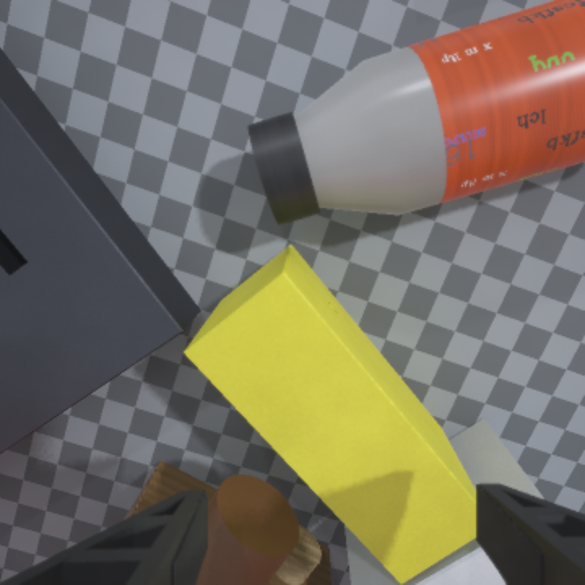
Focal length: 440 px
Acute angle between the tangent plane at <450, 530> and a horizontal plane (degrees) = 0
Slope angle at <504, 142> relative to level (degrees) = 25
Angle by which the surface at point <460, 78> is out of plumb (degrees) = 69
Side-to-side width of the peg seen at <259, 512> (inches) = 1
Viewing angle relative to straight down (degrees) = 14
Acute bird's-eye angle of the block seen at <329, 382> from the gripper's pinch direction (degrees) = 51
